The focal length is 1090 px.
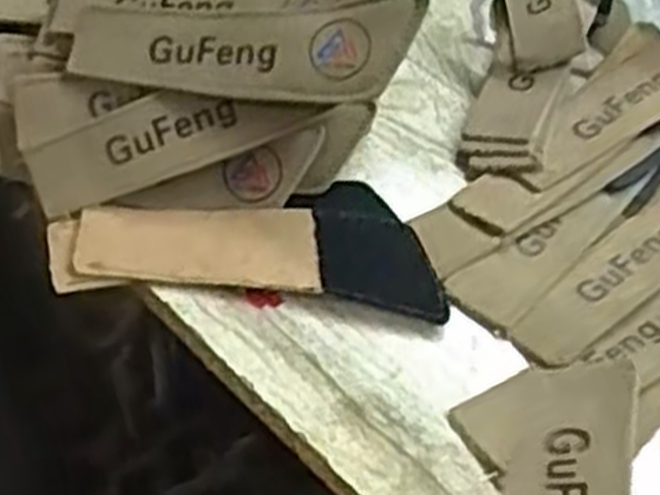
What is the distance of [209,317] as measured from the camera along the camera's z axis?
0.450 m

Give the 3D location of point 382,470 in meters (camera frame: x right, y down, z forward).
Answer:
(0.020, 0.085, 0.413)

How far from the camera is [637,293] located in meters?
0.465

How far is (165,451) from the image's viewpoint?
888 mm

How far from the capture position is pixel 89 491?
0.867 metres

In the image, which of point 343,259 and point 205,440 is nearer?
point 343,259

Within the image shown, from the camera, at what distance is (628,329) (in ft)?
1.489

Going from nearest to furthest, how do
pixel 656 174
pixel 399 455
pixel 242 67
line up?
pixel 399 455, pixel 242 67, pixel 656 174

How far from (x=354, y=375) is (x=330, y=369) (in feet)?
0.034

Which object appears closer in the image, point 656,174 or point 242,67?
point 242,67

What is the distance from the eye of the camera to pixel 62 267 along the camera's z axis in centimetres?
45.5

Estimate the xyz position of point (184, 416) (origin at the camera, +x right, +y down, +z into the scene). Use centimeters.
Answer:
(-12.0, 14.0, 89.5)

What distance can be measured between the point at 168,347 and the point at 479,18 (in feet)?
1.441

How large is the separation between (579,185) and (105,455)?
1.696 feet

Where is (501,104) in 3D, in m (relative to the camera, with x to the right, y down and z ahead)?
(0.084, -0.070, 0.530)

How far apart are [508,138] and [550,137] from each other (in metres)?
0.019

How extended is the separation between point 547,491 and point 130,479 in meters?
0.614

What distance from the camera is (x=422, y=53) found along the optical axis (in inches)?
22.40

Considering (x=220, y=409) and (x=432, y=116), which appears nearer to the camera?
(x=432, y=116)

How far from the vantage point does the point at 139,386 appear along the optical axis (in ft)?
2.925

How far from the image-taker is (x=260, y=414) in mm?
430

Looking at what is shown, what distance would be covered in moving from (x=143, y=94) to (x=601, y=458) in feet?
0.834

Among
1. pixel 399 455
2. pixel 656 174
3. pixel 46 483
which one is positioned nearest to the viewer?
pixel 399 455
